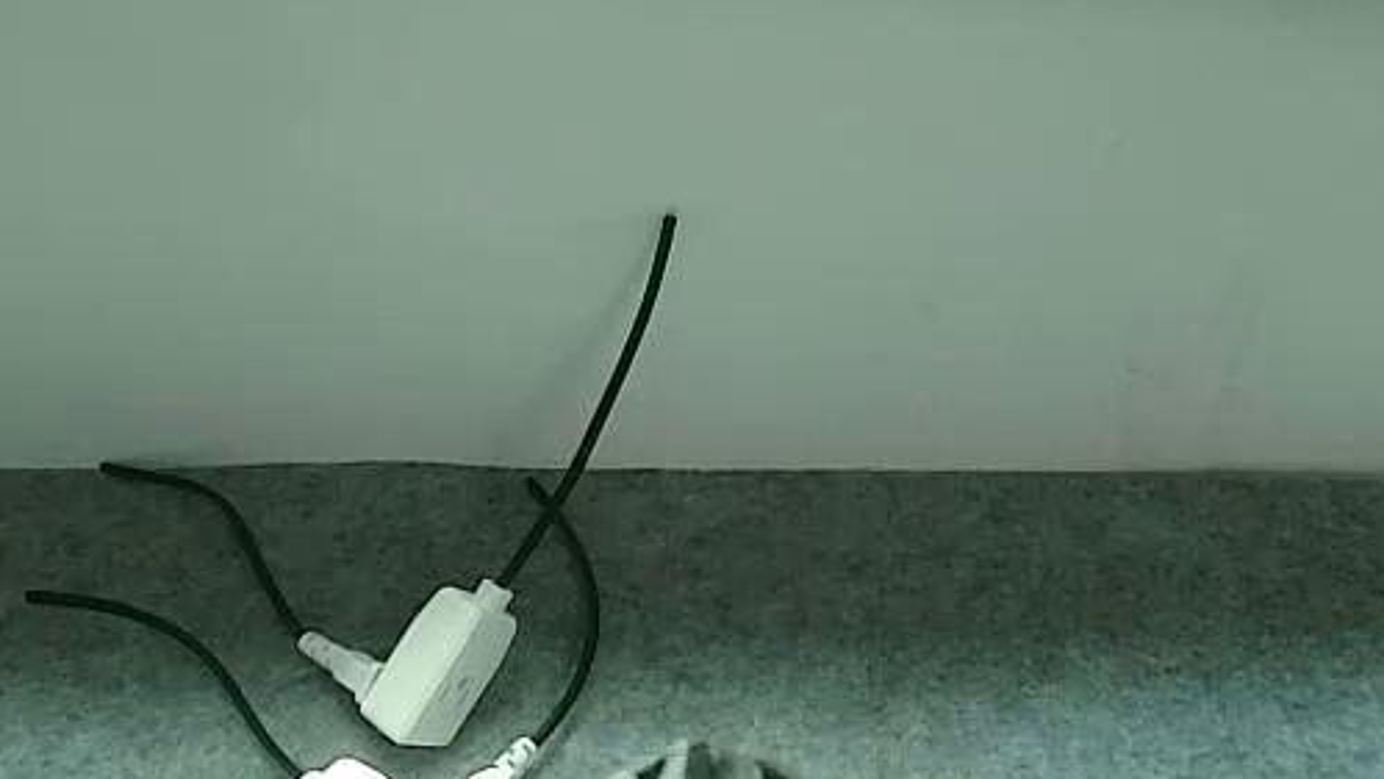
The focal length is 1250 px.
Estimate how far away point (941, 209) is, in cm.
40.6
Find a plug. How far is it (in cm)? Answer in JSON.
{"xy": [422, 691], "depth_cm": 39.0}
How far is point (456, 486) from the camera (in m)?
0.478
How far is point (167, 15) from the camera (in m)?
0.338
